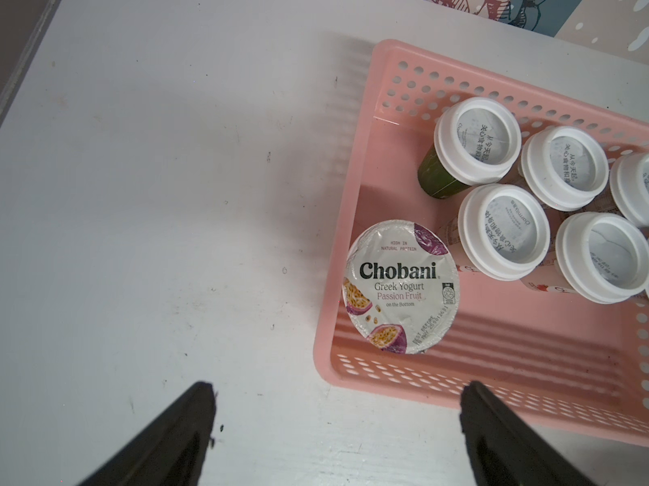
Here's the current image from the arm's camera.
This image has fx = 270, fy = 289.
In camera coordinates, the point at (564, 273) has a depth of 210 mm.
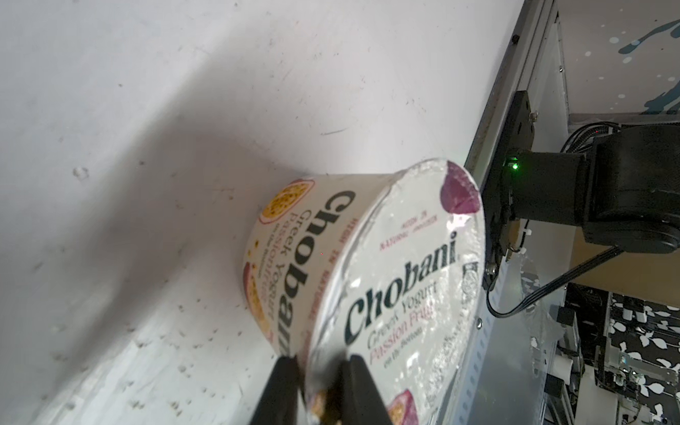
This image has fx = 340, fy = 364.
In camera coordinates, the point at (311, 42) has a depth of 140 mm.
